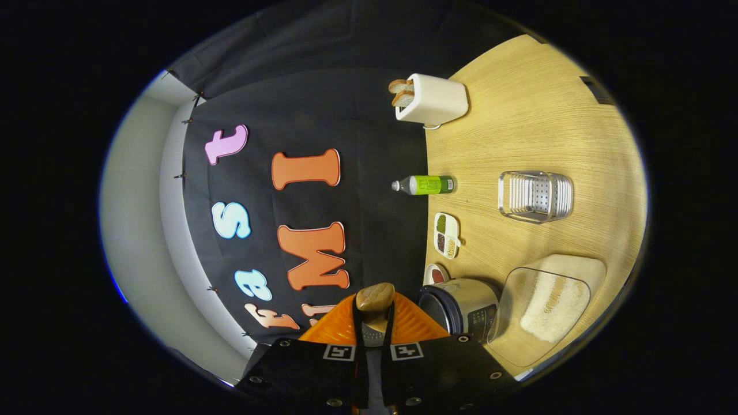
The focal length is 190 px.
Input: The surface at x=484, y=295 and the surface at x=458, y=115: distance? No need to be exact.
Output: 53 centimeters.
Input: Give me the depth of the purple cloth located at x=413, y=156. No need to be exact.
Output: I can't tell, because I don't see any purple cloth.
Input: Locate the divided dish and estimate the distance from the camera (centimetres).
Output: x=447, y=235, 62 centimeters
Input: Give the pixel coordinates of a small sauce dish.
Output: x=435, y=274
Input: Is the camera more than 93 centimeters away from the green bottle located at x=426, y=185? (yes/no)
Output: No.
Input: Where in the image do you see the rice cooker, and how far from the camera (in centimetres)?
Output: x=464, y=305, 29 centimeters
